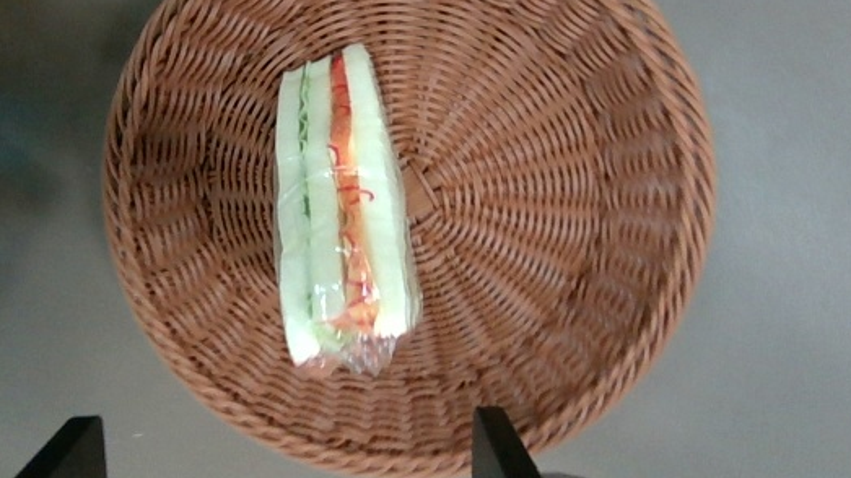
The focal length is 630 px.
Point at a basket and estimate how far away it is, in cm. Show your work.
Position in the image: (549, 127)
Opposite edges: (117, 269), (696, 92)
Size in pixels = √((696 - 117)² + (269 - 92)²) = 605 px
True size ≈ 29.2 cm
Distance = focal length · true size / size in pixels = 630 · 29.2 / 605 = 30.4 cm
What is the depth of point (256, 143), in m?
0.343
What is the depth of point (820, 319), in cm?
36.2
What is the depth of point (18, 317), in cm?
38.7
